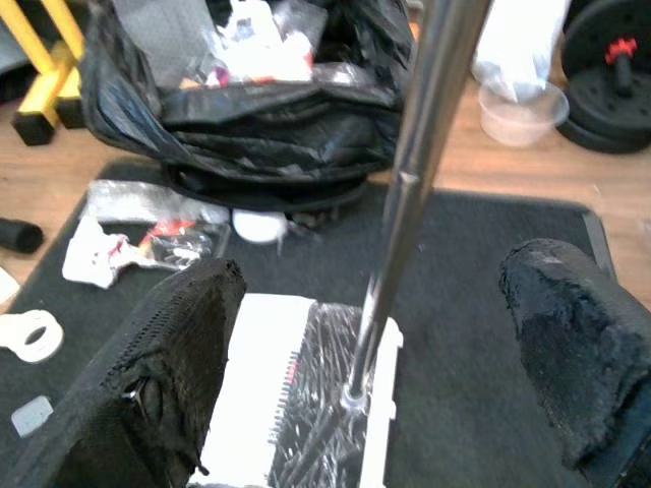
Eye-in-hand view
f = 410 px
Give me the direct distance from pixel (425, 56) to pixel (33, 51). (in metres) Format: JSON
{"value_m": 1.089}
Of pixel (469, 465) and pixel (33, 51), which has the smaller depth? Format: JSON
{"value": "pixel (469, 465)"}
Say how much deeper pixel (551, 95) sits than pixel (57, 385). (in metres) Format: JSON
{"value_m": 0.265}
